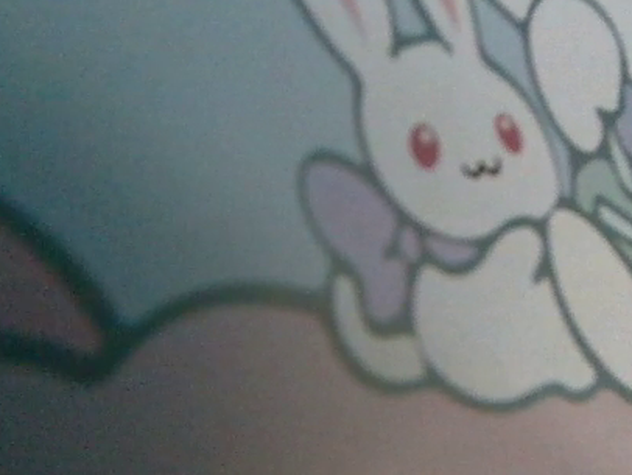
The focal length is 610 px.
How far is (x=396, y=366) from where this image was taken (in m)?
0.049

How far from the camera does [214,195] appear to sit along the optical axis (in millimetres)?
46

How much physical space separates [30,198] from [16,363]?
0.011 meters

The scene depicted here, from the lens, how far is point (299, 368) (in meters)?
0.046

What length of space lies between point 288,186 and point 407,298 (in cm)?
1.4

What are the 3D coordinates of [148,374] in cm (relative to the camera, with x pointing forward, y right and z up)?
(4.1, -1.1, -0.9)

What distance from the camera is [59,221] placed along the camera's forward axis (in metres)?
0.041

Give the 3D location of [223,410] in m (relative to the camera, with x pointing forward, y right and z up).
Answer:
(0.043, -0.006, -0.012)

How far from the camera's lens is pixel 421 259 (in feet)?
0.175

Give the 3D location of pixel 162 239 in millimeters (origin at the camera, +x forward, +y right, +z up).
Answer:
(44, -11, 0)

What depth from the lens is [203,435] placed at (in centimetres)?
4.1

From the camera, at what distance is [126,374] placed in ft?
0.133

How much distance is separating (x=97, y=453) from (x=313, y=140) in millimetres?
29

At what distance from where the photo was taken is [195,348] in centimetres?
4.3

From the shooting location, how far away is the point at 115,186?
43 millimetres
